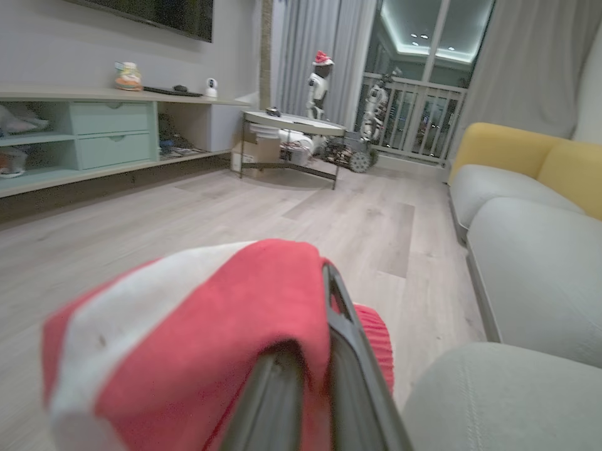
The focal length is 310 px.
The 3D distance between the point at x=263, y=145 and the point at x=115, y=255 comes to 148.4 cm.
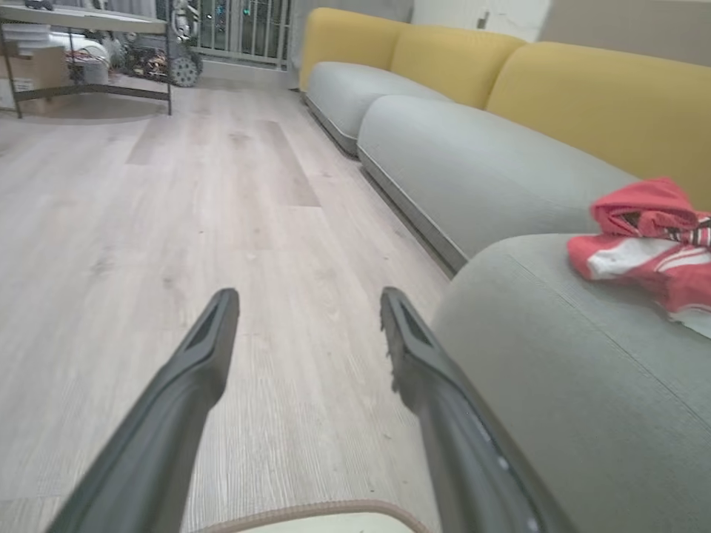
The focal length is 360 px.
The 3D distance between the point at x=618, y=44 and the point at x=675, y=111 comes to 65.2 cm.
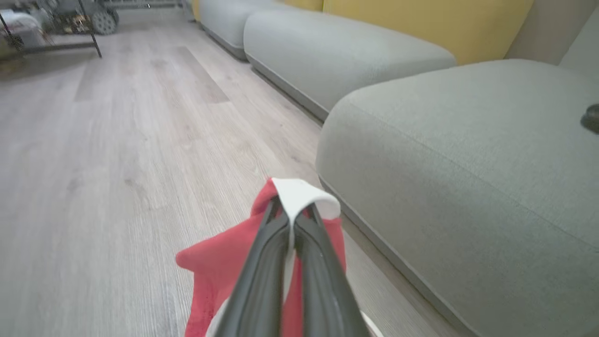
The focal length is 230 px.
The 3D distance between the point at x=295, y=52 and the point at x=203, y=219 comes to 84.6 cm.
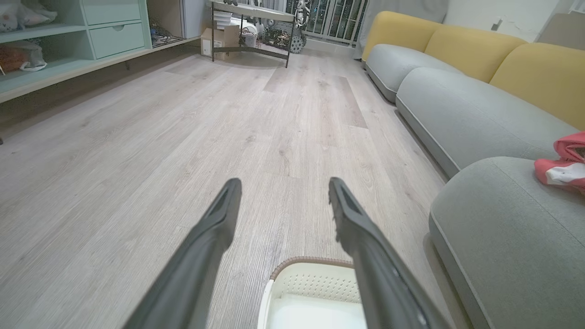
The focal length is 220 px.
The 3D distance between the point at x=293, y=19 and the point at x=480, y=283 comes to 228.3 cm.
